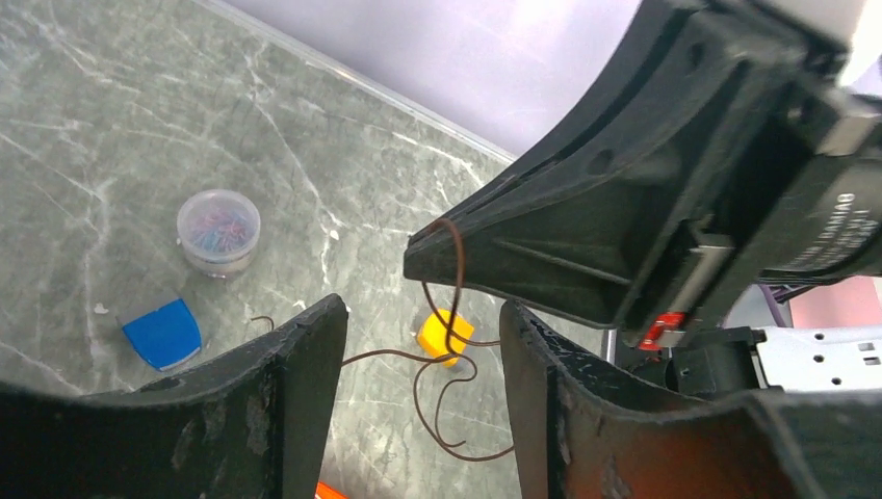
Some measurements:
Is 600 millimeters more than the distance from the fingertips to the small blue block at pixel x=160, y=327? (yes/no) yes
